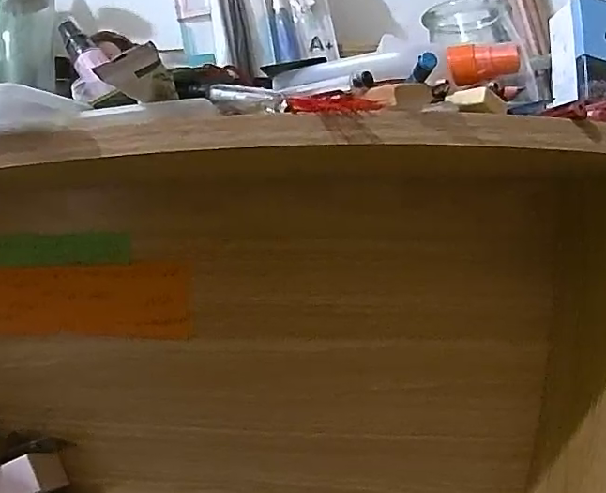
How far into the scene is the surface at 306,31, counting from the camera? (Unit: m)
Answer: 0.429 m
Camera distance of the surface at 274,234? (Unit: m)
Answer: 0.466 m
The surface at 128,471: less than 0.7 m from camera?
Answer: yes
